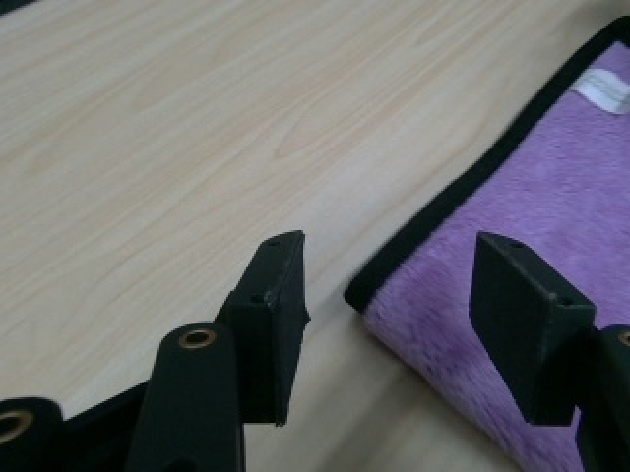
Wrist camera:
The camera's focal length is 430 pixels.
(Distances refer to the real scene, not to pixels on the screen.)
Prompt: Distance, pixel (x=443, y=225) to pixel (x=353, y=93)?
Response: 87 millimeters

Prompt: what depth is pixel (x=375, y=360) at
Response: 130 millimeters

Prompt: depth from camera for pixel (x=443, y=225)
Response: 140 millimeters

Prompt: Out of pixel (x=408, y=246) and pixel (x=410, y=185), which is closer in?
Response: pixel (x=408, y=246)

